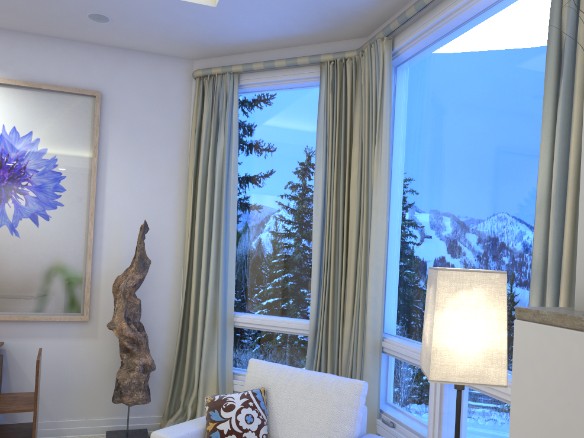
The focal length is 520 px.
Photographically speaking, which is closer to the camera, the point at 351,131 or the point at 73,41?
the point at 351,131

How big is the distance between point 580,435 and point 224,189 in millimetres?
2637

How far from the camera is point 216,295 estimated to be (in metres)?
3.34

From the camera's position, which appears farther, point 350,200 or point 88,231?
point 88,231

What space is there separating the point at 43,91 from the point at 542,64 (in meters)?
2.82

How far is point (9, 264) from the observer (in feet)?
10.4

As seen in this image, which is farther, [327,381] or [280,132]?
[280,132]

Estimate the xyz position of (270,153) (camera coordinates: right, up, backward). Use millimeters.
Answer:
(-137, 422, -3395)

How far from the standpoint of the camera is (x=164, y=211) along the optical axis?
3.50 m

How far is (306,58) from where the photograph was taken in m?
3.16

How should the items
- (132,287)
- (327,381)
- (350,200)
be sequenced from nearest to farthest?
1. (327,381)
2. (350,200)
3. (132,287)

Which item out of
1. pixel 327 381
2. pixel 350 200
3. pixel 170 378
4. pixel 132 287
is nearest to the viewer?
pixel 327 381

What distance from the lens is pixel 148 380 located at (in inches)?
124

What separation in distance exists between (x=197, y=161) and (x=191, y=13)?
0.93 meters

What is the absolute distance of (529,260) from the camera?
6.09ft

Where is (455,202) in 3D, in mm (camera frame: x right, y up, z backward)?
(714, 70, -2292)

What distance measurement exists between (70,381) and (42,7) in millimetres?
2206

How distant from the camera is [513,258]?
193 centimetres

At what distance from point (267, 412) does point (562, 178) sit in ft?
5.01

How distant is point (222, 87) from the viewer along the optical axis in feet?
11.2

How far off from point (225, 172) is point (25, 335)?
1.60 m

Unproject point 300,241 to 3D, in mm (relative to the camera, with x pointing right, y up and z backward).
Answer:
(51, -139, -3255)

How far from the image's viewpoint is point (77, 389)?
3.27m
